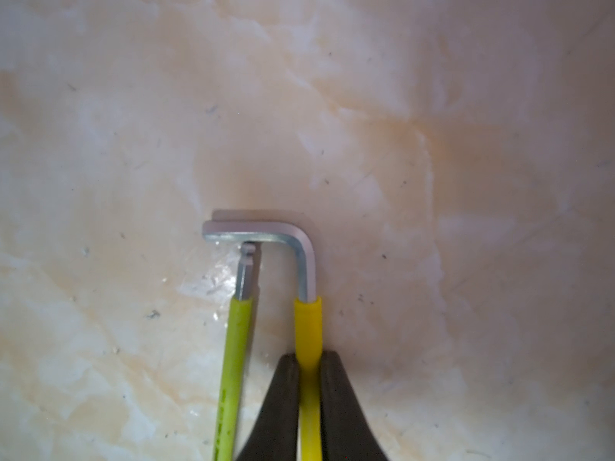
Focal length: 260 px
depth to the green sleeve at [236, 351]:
0.09 meters.
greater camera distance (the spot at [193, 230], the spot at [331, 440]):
The spot at [193, 230].
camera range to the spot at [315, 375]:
0.09 meters.
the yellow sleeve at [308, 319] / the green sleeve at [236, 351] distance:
0.03 meters.
